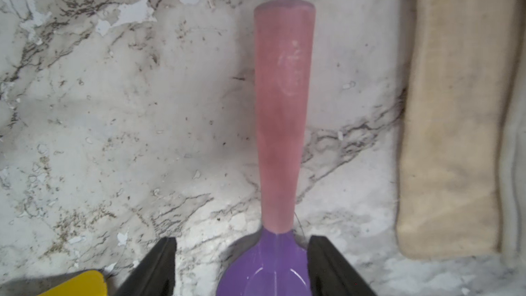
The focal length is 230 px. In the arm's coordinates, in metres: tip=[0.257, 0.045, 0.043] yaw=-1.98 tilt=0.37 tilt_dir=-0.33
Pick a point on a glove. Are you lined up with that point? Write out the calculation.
Glove: at (455, 94)
Where the gripper would land: (239, 207)
Gap right in the picture ≈ 0.114 m
Gap up in the picture ≈ 0.061 m
Picture right, in the arm's axes = (cos(yaw), sin(yaw)) = (cos(-1.98), sin(-1.98)) = (-0.398, -0.917)
Picture up, in the arm's axes = (-sin(yaw), cos(yaw)) = (0.917, -0.398)
Move = gap right · picture right + gap up · picture up = 0.114 · (-0.398, -0.917) + 0.061 · (0.917, -0.398) = (0.011, -0.129) m
New position = tip + move = (0.257, 0.045) + (0.011, -0.129) = (0.268, -0.084) m
Length of the move = √(0.011² + (-0.129)²) = 0.129 m
Lined up (within 0.02 m)? 0.129 ≥ 0.02, so no
